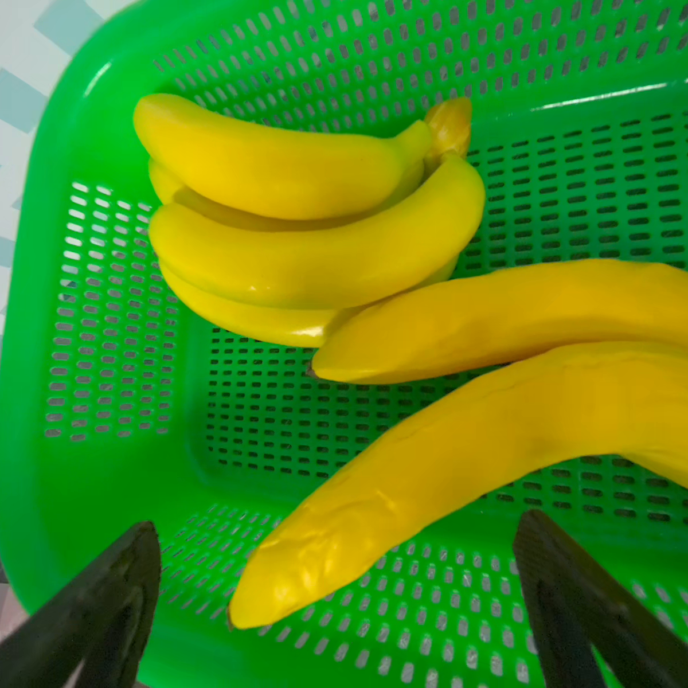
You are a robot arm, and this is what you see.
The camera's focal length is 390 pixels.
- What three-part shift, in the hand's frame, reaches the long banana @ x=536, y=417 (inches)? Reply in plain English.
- The arm brings its fingertips to the long banana @ x=536, y=417 by translating the gripper 2.4 inches right, 0.6 inches up and 1.2 inches forward.
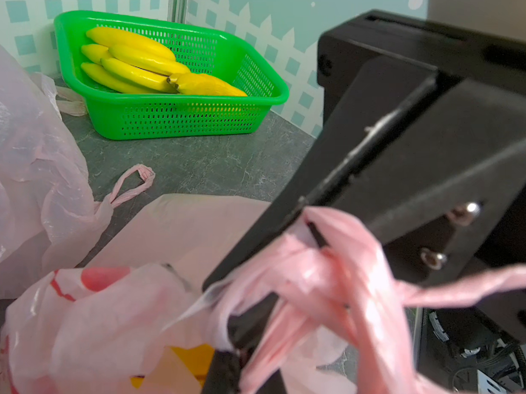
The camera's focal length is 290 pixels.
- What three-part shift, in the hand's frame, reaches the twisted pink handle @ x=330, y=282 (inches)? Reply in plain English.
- The arm brings its fingertips to the twisted pink handle @ x=330, y=282 by translating the gripper 0.7 inches right, 1.8 inches up and 0.6 inches back.
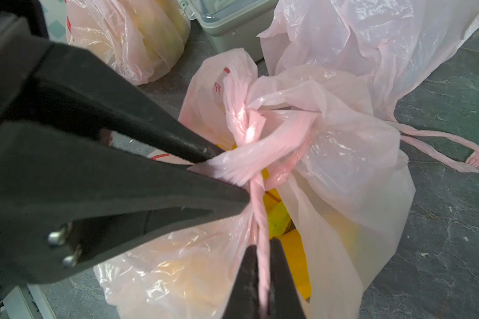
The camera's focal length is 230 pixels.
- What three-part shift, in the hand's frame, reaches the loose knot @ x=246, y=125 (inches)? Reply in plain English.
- The arm brings its fingertips to the loose knot @ x=246, y=125 by translating the gripper 0.3 inches left, 1.6 inches up and 1.6 inches forward.
